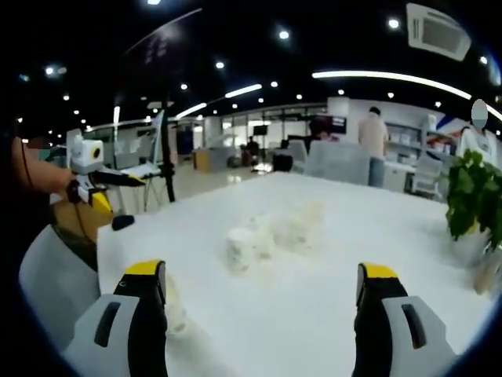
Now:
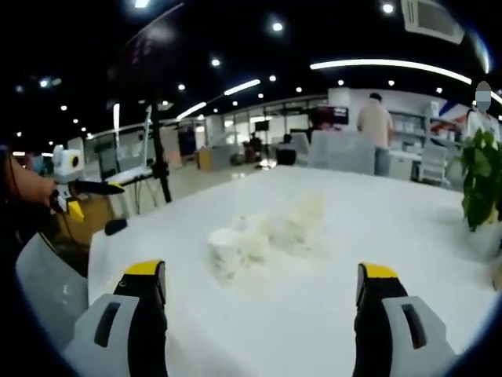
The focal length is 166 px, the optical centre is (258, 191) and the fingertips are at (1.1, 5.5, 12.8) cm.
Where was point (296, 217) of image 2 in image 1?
[298, 220]
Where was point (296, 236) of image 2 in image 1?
[299, 236]
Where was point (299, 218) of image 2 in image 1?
[300, 221]
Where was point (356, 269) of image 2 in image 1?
[356, 269]
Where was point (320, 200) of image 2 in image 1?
[319, 207]
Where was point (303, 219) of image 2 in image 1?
[304, 223]
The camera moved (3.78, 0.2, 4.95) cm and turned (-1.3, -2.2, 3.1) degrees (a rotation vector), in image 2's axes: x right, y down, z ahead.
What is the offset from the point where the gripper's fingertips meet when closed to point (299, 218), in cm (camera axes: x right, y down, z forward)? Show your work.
Match in image 1: (300, 221)
Lens distortion: too large to triangulate
Depth ≈ 27.4 cm
Right of the camera ≈ 6.8 cm
Down from the camera ≈ 4.7 cm
Offset = (right, down, depth) - fingertips = (6.8, 4.7, 27.4) - (1.1, 5.5, 12.8) = (5.7, -0.8, 14.6) cm
Between the fingers? no
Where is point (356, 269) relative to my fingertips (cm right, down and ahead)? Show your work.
Match in image 1: (356, 269)
Lens distortion: too large to triangulate
Depth ≈ 23.3 cm
Right of the camera ≈ 17.2 cm
Down from the camera ≈ 13.9 cm
Offset = (right, down, depth) - fingertips = (17.2, 13.9, 23.3) - (1.1, 5.5, 12.8) = (16.1, 8.4, 10.5) cm
Between the fingers? no
